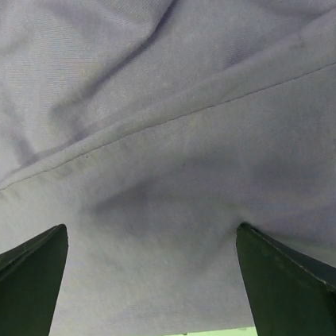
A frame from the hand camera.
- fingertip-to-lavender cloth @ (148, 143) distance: 1.7 inches
